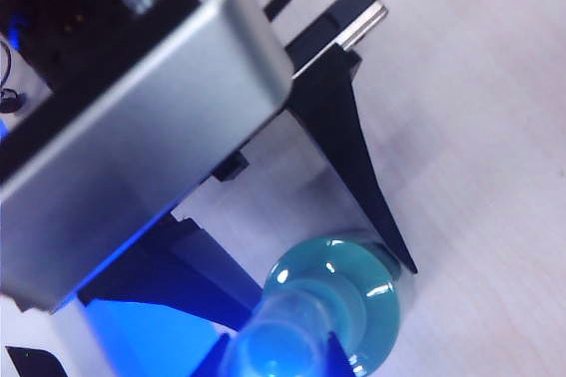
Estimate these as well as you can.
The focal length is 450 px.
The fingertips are 126 mm off the table.
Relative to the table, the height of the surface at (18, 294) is 157 mm.
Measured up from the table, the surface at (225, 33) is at 160 mm.
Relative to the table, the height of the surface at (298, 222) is 0 mm.
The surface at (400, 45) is 0 mm above the table.
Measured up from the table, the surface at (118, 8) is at 104 mm.
